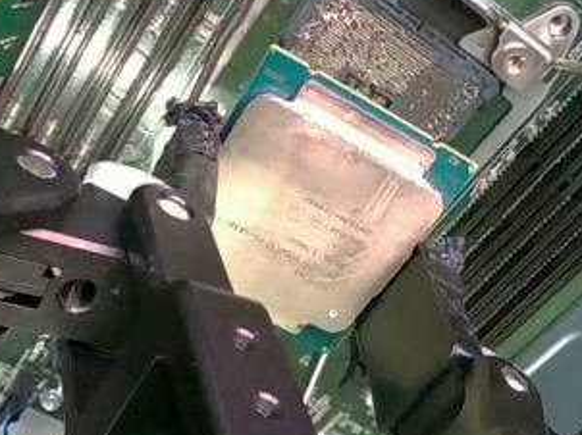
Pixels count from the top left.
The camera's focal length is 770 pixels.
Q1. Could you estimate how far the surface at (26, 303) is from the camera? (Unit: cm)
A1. roughly 10.1 centimetres

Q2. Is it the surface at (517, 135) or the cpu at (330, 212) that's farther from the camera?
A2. the surface at (517, 135)

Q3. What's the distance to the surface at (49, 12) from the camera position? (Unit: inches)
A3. roughly 7.2 inches

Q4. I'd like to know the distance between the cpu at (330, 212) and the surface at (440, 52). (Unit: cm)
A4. roughly 6.5 centimetres

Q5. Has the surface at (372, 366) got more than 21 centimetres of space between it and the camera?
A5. no

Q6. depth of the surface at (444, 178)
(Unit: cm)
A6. roughly 15.0 centimetres

